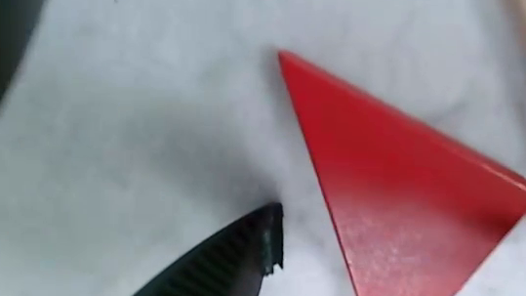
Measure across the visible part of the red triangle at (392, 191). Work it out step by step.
Physical size ≈ 4.4 cm
Endpoints: (329, 213), (491, 159)
Size in the image = sqrt((491 - 329)^2 + (213 - 159)^2) = 171 px
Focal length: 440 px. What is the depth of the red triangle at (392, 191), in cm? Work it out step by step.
Depth = focal length * physical size / size in the image = 440 * 4.4 / 171 = 11.3 cm
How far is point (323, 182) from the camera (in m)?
0.12
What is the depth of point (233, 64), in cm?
10.7
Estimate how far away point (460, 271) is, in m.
0.12
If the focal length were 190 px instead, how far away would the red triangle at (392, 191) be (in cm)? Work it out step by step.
Depth = focal length * physical size / size in the image = 190 * 4.4 / 171 = 4.9 cm
